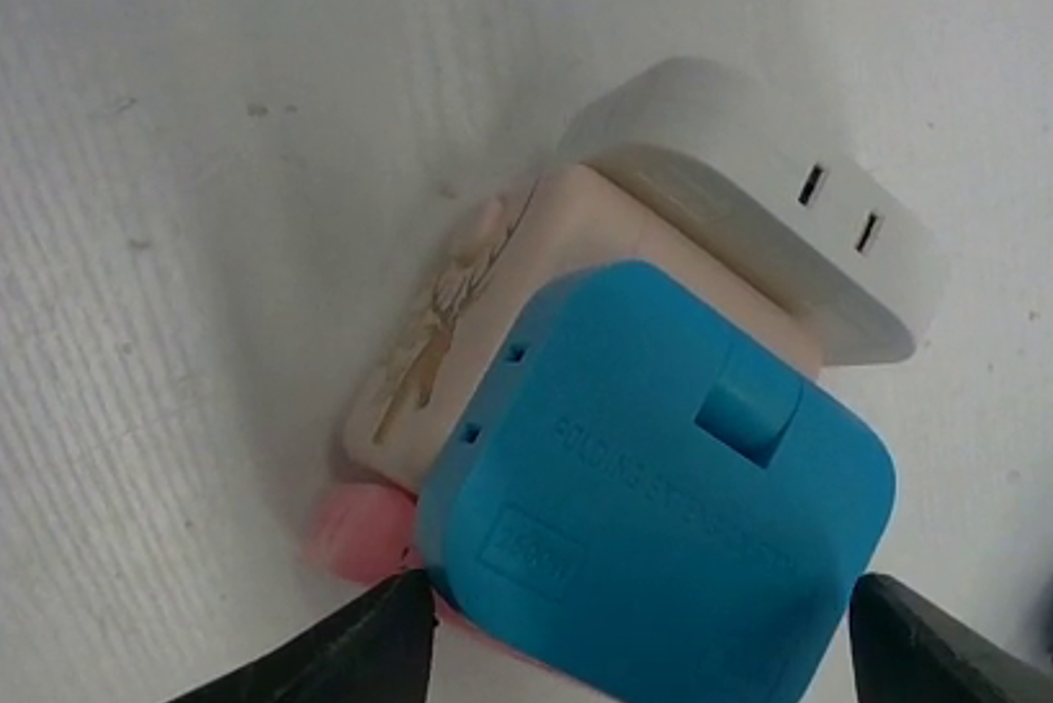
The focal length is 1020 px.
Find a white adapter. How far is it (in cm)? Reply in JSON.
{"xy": [693, 137], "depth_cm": 14.5}
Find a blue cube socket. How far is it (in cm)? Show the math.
Pixel: (655, 511)
Edge pixels: (475, 397), (844, 604)
Size in pixels = √((844 − 475)² + (604 − 397)²) = 423 px
Physical size ≈ 6.1 cm
Depth = focal length × physical size ÷ size in pixels = 1020 × 6.1 ÷ 423 = 14.7 cm
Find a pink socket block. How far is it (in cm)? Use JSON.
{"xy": [562, 222], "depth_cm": 15.2}
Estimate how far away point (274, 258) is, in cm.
18.8
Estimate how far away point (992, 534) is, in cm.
26.8
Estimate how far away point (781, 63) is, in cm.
20.9
